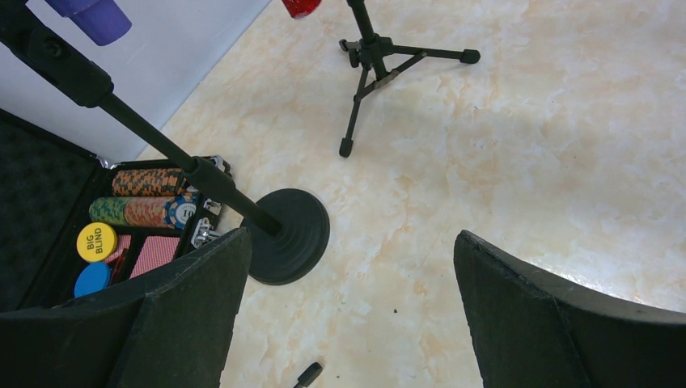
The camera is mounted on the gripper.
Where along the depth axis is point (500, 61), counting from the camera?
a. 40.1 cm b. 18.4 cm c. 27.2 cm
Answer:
a.
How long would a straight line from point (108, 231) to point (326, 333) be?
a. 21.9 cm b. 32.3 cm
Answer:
b.
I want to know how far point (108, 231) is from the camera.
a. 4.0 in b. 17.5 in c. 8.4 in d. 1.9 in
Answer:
b.
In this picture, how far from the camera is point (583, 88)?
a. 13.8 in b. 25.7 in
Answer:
a.
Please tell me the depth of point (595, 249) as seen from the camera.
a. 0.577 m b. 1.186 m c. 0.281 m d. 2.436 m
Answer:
c.
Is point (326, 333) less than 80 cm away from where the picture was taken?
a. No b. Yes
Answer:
b.
